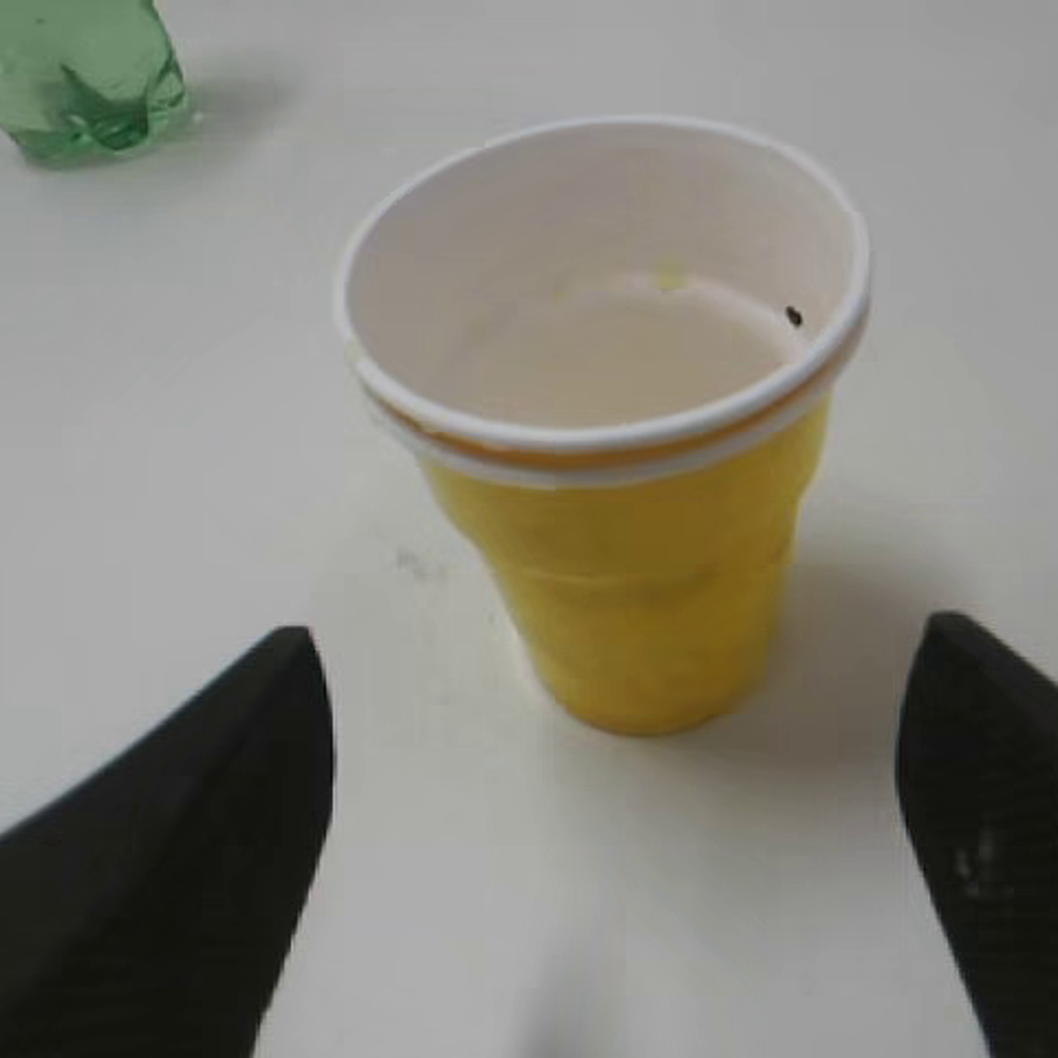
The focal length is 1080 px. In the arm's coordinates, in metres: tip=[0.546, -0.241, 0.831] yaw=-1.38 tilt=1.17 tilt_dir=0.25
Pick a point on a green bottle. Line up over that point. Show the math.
Green bottle: pixel (80, 78)
Spot straight below the gripper: (669, 908)
Offset right in the picture ≈ -0.159 m
Offset up in the picture ≈ 0.245 m
Picture right, in the arm's axes = (cos(yaw), sin(yaw)) = (cos(-1.38), sin(-1.38)) = (0.190, -0.982)
Picture up, in the arm's axes = (-sin(yaw), cos(yaw)) = (0.982, 0.190)
Move = offset right * picture right + offset up * picture up = -0.159 * (0.190, -0.982) + 0.245 * (0.982, 0.190) = (0.210, 0.203) m
New position = tip + move = (0.546, -0.241) + (0.210, 0.203) = (0.756, -0.038) m
Distance to move = sqrt(0.210^2 + 0.203^2) = 0.292 m
Lined up before the move (within 0.02 m)? 0.292 >= 0.02, so no
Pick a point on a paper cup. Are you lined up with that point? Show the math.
Paper cup: pixel (633, 538)
Spot straight below the gripper: (669, 908)
Offset right in the picture ≈ 0.003 m
Offset up in the picture ≈ 0.024 m
Picture right, in the arm's axes = (cos(yaw), sin(yaw)) = (cos(-1.38), sin(-1.38)) = (0.190, -0.982)
Picture up, in the arm's axes = (-sin(yaw), cos(yaw)) = (0.982, 0.190)
Move = offset right * picture right + offset up * picture up = 0.003 * (0.190, -0.982) + 0.024 * (0.982, 0.190) = (0.024, 0.002) m
New position = tip + move = (0.546, -0.241) + (0.024, 0.002) = (0.570, -0.239) m
Distance to move = sqrt(0.024^2 + 0.002^2) = 0.024 m
Lined up (within 0.02 m)? 0.024 >= 0.02, so no
